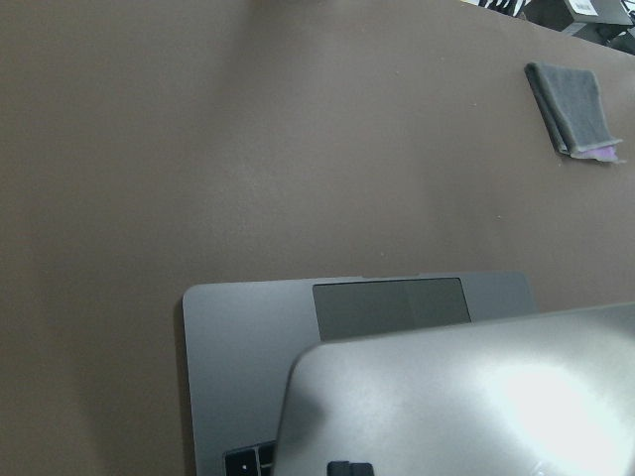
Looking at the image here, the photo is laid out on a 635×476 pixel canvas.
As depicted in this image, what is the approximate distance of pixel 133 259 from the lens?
0.871 feet

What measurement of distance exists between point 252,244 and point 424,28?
0.323 metres

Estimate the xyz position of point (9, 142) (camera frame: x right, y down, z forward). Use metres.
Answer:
(-0.171, -0.055, 0.254)

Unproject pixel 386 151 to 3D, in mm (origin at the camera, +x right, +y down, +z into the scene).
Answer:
(58, -77, 394)

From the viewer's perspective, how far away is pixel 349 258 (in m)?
0.339

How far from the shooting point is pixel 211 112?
32.3cm

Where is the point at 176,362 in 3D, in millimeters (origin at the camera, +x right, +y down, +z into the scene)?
(-79, 68, 258)

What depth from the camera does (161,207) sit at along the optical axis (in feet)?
0.930

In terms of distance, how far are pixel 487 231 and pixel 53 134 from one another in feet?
1.148

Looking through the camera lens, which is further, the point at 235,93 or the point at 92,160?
the point at 235,93

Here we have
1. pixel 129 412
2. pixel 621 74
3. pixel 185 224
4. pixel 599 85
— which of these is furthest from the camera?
pixel 621 74

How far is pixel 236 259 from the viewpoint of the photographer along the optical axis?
0.296 m

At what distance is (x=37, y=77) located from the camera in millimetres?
273

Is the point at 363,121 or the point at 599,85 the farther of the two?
the point at 599,85

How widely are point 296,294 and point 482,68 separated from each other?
0.363 metres

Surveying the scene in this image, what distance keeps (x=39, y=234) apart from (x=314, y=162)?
0.189 metres

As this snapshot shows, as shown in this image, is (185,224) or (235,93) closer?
(185,224)

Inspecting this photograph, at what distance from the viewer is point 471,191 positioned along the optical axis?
0.430 metres

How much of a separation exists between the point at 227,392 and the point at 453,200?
262 mm

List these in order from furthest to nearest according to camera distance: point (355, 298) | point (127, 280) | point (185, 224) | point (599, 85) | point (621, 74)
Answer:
point (621, 74)
point (599, 85)
point (355, 298)
point (185, 224)
point (127, 280)

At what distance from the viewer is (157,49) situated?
12.55 inches

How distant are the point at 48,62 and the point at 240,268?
0.171 meters

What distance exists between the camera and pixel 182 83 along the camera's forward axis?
1.048 ft
